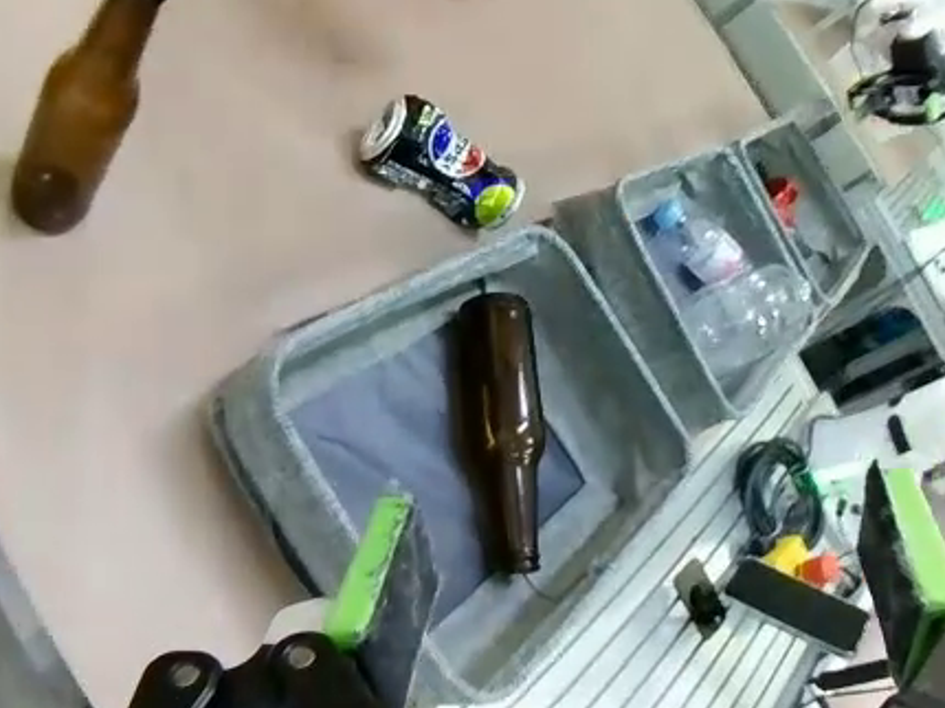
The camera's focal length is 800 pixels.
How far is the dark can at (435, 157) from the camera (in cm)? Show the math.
Physical span ≈ 12.8 cm
Edge pixels: (376, 124), (517, 204)
Apparent span = √((517 − 376)² + (204 − 124)²) = 162 px
Distance = focal length × physical span / apparent span = 800 × 12.8 / 162 = 63.2 cm
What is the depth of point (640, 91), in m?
0.98
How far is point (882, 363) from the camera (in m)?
2.40
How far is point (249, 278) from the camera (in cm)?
50.0
